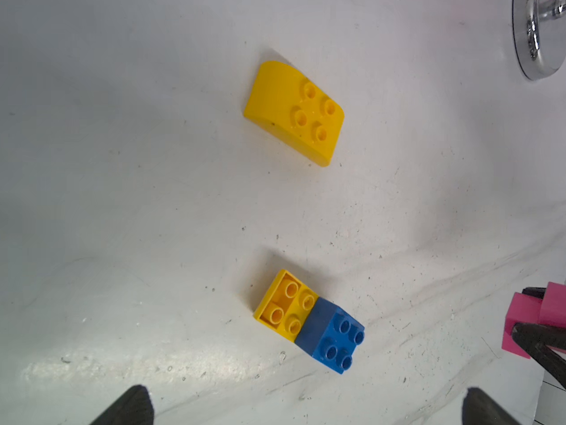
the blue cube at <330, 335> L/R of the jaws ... right
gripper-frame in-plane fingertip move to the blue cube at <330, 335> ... right 0.014 m, down 0.049 m
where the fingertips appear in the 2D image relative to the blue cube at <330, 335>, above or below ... below
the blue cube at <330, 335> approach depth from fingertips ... 0.076 m
